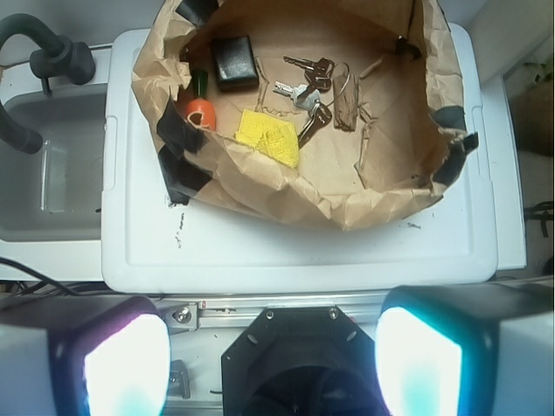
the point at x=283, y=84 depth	350 mm
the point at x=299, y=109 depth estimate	349 mm
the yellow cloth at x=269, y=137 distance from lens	328 mm
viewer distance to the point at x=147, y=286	334 mm
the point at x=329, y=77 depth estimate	354 mm
